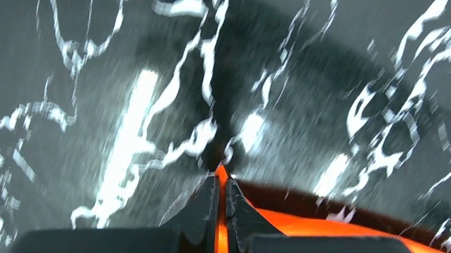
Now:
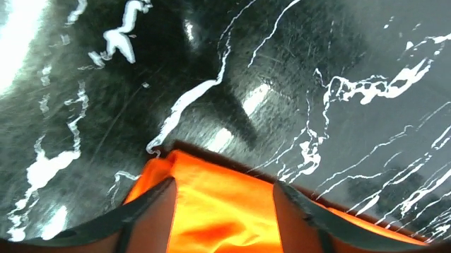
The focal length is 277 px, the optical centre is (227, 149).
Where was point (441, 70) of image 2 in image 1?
[372, 209]
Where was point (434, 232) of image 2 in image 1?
out of view
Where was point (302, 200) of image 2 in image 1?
on the gripper
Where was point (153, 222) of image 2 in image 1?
on the gripper
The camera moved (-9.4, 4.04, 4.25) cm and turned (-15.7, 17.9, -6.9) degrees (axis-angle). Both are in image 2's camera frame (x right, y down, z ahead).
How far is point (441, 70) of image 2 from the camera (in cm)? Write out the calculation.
Match in image 1: (372, 209)
Lens distortion: small
With the camera's turn undone = (372, 209) rotated by (15.7, -17.9, 6.9) degrees = (269, 140)
Parallax in x = 269 - 441 = -172 px
Pixels from centre = 269 - 227 = 42 px
Depth = (focal length * move right - pixels from centre * move ahead) / parallax = (277 * (-9.4) - 42 * 4.25) / (-172) = (-2603.8 - 178.5) / (-172) = -2782.3 / (-172) = 16.2 cm
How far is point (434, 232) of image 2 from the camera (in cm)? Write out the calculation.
Match in image 1: out of view, so can't triangulate
Depth ~ 33.9 cm
